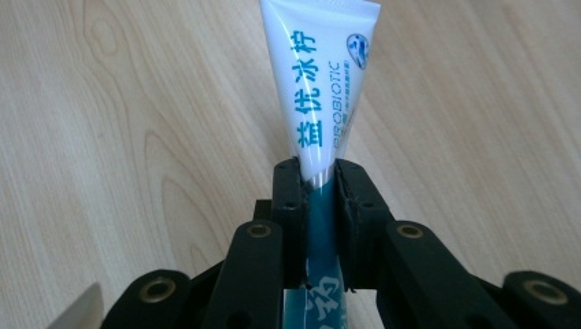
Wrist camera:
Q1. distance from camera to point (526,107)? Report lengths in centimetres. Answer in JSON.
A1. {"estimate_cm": 16.9}

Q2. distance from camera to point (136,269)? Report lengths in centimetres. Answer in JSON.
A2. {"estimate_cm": 15.5}

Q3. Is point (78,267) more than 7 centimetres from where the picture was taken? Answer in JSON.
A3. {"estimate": true}

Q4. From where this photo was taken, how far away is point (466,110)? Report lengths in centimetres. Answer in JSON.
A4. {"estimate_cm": 16.8}

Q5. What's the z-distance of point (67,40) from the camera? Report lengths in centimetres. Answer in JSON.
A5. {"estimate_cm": 17.6}

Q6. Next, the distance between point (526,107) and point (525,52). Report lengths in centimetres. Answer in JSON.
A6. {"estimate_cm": 3.4}

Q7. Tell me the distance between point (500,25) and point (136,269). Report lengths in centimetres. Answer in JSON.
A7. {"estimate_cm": 24.9}

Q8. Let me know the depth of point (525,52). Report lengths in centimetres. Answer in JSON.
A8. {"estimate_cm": 17.4}

